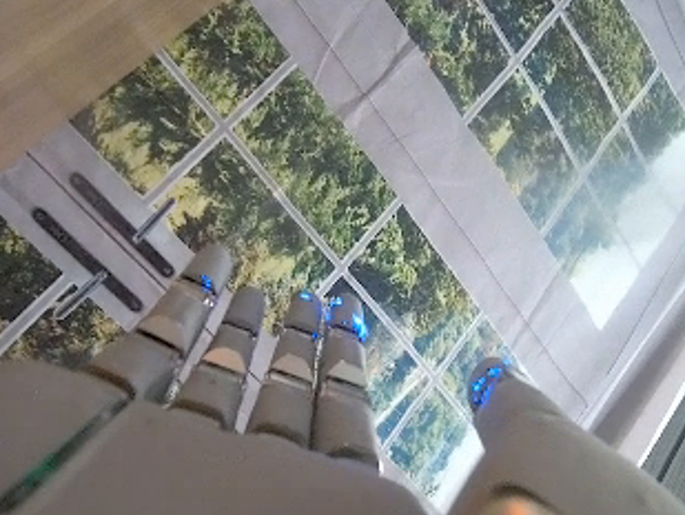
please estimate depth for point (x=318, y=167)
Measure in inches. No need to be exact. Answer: 24 in
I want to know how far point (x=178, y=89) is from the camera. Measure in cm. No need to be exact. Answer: 54 cm
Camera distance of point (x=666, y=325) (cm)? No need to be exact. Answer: 85 cm
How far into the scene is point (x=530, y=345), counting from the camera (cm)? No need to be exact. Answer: 73 cm
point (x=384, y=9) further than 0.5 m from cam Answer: yes
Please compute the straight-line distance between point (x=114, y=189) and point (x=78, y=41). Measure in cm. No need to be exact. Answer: 16 cm
